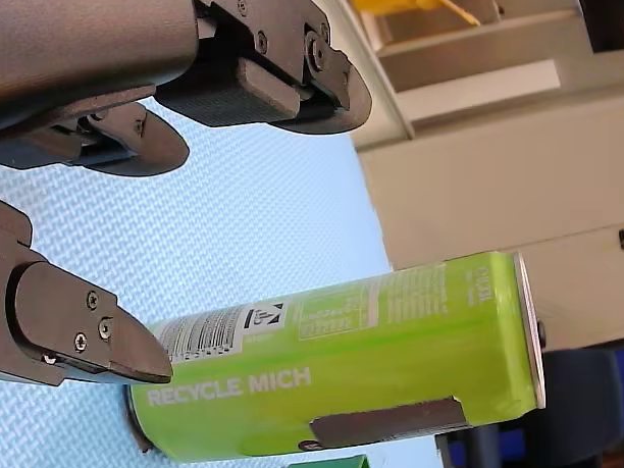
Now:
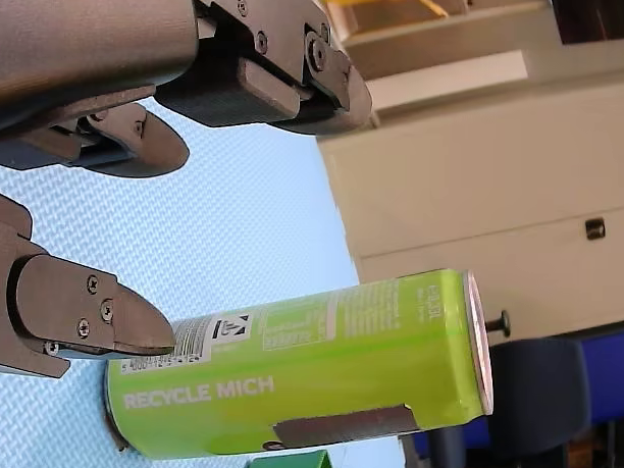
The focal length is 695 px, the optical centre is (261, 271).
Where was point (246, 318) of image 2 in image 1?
[280, 306]
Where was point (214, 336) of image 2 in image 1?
[246, 326]
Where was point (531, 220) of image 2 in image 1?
[566, 230]
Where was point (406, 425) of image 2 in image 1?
[454, 420]
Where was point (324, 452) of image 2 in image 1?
[363, 457]
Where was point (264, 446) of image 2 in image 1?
[300, 445]
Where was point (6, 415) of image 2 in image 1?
[15, 408]
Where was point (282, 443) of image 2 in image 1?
[320, 441]
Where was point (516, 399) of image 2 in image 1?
[551, 410]
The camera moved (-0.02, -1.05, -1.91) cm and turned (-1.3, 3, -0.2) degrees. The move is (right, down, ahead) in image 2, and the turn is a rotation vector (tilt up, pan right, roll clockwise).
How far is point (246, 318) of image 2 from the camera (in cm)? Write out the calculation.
Same point in image 1: (280, 306)
Lens distortion: small
Without the rotation = (280, 306) rotated by (1.3, -3, 0.2) degrees = (244, 290)
Parallax in y = 290 - 318 = -28 px
Pixels from centre = 290 - 271 = 19 px
Depth = (focal length * move down - pixels from centre * move ahead) / parallax = (695 * (-1.05) - 19 * (-1.91)) / (-28) = (-729.75 - (-36.29)) / (-28) = -693.46 / (-28) = 24.8 cm
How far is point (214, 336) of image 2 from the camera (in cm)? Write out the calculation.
Same point in image 1: (246, 326)
Lens distortion: small
Without the rotation = (246, 326) rotated by (1.3, -3, 0.2) degrees = (209, 310)
Parallax in y = 310 - 336 = -26 px
Pixels from centre = 310 - 271 = 39 px
Depth = (focal length * move down - pixels from centre * move ahead) / parallax = (695 * (-1.05) - 39 * (-1.91)) / (-26) = (-729.75 - (-74.49)) / (-26) = -655.26 / (-26) = 25.2 cm
